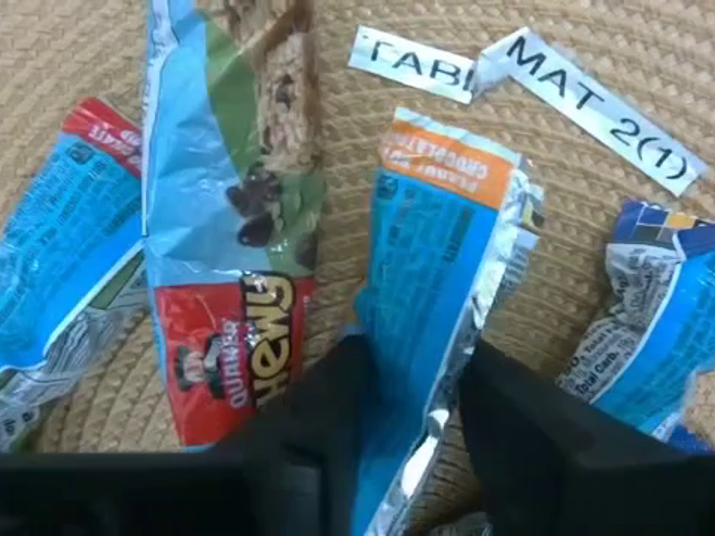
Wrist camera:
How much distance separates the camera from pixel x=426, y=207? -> 8.5 cm
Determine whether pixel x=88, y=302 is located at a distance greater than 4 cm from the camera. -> yes
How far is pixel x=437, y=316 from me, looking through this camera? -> 8.7 cm
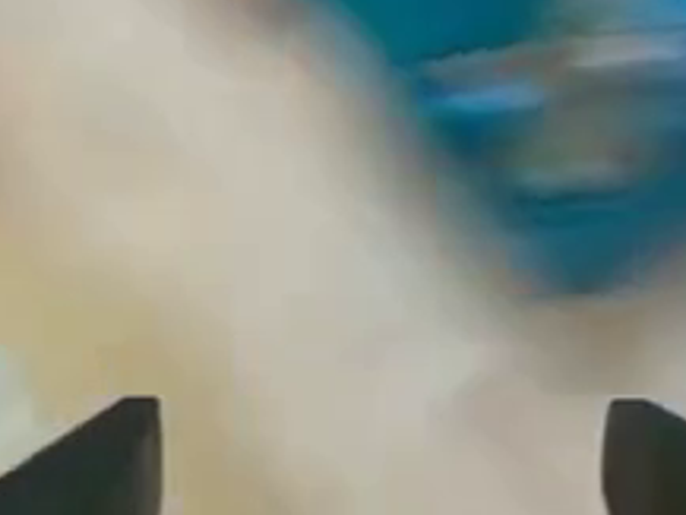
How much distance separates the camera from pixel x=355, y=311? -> 32.8 cm
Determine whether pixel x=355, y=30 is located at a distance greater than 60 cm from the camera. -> no
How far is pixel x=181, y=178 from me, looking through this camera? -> 36.8 cm
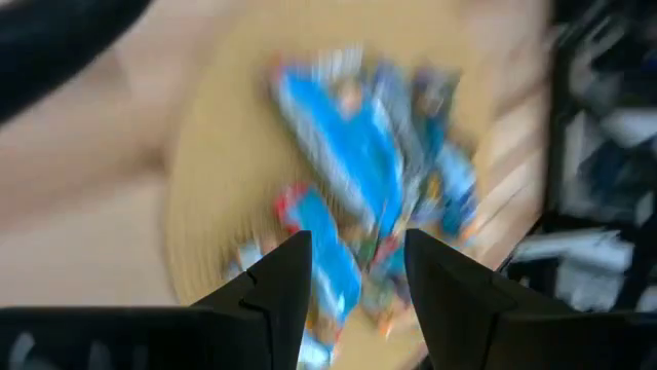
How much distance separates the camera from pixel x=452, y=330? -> 7.4 cm
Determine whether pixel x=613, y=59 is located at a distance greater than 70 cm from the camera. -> no
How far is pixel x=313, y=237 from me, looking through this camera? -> 21.0 cm
